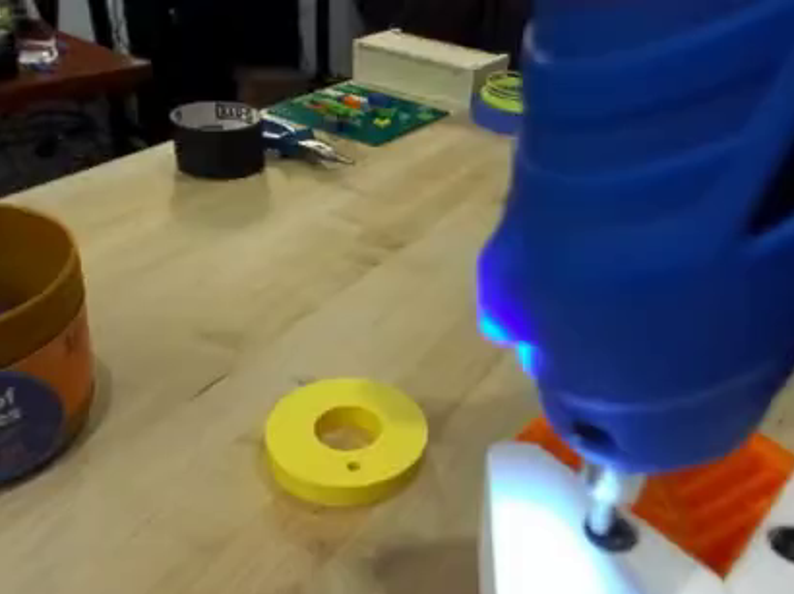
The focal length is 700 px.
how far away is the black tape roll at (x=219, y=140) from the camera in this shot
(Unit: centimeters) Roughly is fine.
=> 65 cm
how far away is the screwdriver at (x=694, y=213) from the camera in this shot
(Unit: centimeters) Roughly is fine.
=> 9 cm
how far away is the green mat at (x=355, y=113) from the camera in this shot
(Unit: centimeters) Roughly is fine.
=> 86 cm
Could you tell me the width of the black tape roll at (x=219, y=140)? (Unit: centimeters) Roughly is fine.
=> 8 cm
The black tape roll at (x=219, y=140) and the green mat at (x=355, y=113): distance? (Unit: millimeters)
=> 244 mm
